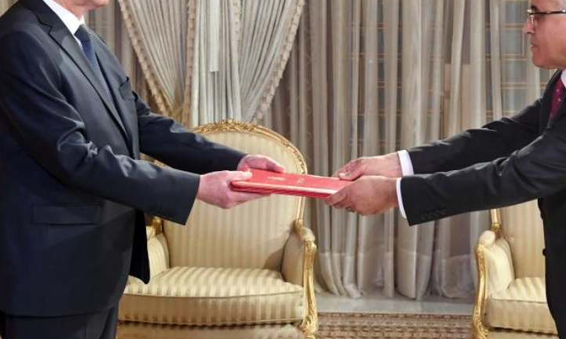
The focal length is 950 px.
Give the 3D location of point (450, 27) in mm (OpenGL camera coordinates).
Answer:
(876, 744, -4966)

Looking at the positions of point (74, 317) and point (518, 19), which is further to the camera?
point (518, 19)

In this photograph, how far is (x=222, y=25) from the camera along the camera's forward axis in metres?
4.91

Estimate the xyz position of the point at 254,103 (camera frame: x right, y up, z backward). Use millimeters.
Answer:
(-151, 350, -5020)

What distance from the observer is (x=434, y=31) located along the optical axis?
4.94 meters

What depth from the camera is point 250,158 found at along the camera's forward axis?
286cm

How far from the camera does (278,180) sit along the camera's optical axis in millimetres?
2626

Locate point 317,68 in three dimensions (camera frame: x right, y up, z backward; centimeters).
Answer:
(18, 54, -506)

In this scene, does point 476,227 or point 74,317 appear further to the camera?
point 476,227

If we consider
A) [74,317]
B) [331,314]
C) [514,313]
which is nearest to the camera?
[74,317]

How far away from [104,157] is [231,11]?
278cm

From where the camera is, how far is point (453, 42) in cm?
489

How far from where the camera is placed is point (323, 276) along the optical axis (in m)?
5.18

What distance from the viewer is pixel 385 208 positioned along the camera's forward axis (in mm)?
2629

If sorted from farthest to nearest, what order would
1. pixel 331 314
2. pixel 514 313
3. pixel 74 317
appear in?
pixel 331 314 > pixel 514 313 > pixel 74 317

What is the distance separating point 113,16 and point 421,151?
267 centimetres

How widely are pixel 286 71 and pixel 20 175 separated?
118 inches

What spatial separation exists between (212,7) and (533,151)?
2.85 meters

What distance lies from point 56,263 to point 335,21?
3.03m

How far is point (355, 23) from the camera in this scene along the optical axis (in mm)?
4974

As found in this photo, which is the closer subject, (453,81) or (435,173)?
(435,173)

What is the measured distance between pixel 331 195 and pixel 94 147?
2.38 feet

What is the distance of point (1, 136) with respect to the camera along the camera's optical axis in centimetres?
228
